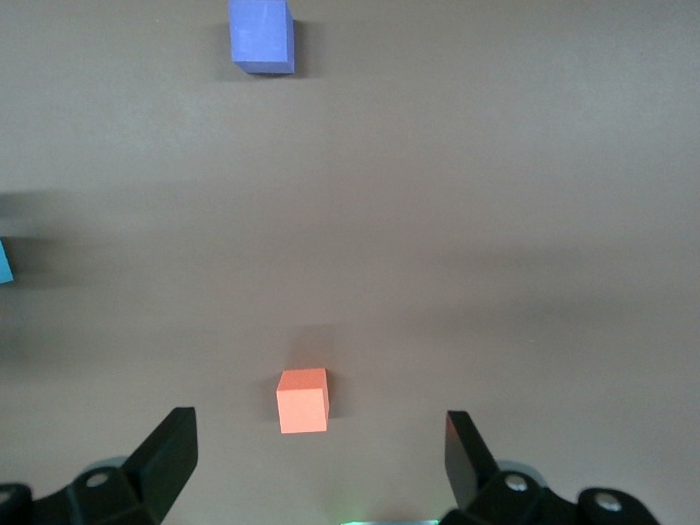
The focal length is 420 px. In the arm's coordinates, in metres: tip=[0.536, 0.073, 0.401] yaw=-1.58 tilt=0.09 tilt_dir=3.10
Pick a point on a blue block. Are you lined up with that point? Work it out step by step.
Blue block: at (260, 22)
Spot straight below the gripper: (342, 246)
Error right in the picture ≈ -0.079 m
Error up in the picture ≈ 0.248 m
Picture right, in the arm's axes = (cos(yaw), sin(yaw)) = (cos(-1.58), sin(-1.58)) = (-0.009, -1.000)
Picture up, in the arm's axes = (-sin(yaw), cos(yaw)) = (1.000, -0.009)
Move = error right × picture right + error up × picture up = -0.079 × (-0.009, -1.000) + 0.248 × (1.000, -0.009) = (0.249, 0.077) m
Goal = tip + move = (0.536, 0.073) + (0.249, 0.077) = (0.785, 0.150) m
Distance to move = √(0.249² + 0.077²) = 0.261 m
Lined up (within 0.02 m)? 0.261 ≥ 0.02, so no
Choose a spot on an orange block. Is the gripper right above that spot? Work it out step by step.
Orange block: at (302, 388)
Spot straight below the gripper: (342, 246)
Error right in the picture ≈ -0.053 m
Error up in the picture ≈ -0.178 m
Picture right, in the arm's axes = (cos(yaw), sin(yaw)) = (cos(-1.58), sin(-1.58)) = (-0.009, -1.000)
Picture up, in the arm's axes = (-sin(yaw), cos(yaw)) = (1.000, -0.009)
Move = error right × picture right + error up × picture up = -0.053 × (-0.009, -1.000) + (-0.178) × (1.000, -0.009) = (-0.178, 0.055) m
Goal = tip + move = (0.536, 0.073) + (-0.178, 0.055) = (0.358, 0.128) m
Distance to move = √((-0.178)² + 0.055²) = 0.186 m
Lined up (within 0.02 m)? 0.186 ≥ 0.02, so no
